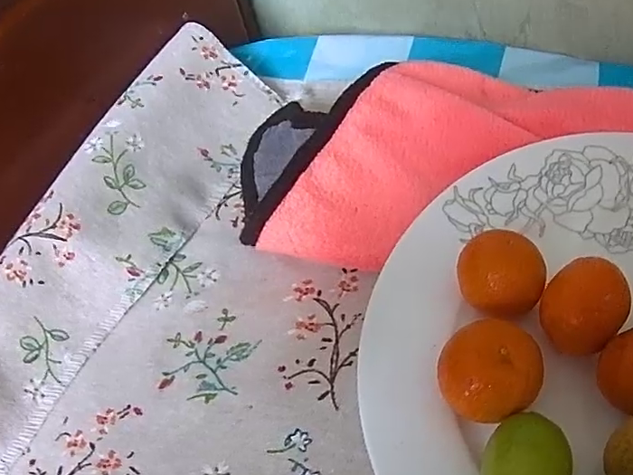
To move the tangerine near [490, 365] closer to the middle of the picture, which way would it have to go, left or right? left
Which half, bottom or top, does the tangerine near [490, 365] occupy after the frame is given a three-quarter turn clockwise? top
